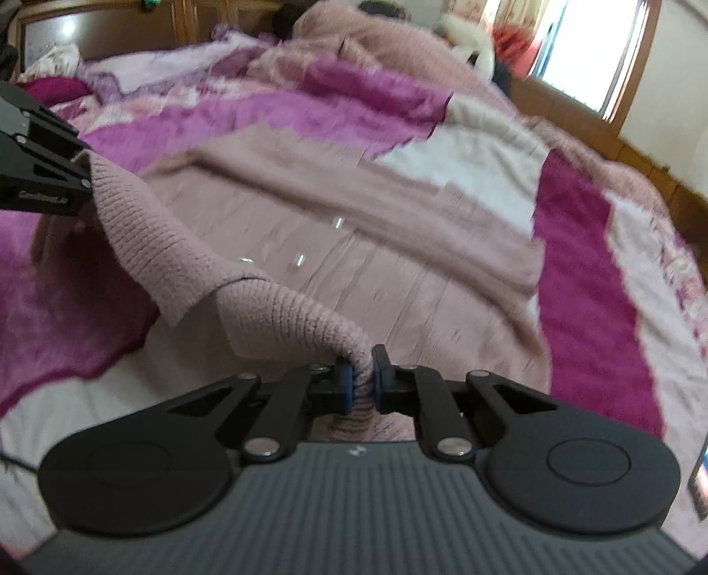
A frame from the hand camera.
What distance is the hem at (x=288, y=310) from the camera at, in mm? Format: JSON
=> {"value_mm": 127}
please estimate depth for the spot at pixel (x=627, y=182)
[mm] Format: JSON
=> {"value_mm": 773}
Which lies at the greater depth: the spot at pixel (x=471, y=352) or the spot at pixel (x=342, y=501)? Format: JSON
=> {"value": "spot at pixel (x=471, y=352)"}
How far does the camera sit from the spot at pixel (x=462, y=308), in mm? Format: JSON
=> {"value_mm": 271}
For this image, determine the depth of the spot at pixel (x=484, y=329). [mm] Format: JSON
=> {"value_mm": 257}
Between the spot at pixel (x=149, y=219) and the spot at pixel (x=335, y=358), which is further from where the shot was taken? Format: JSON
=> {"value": "spot at pixel (x=149, y=219)"}
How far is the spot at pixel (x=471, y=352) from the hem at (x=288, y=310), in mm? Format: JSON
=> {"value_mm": 168}
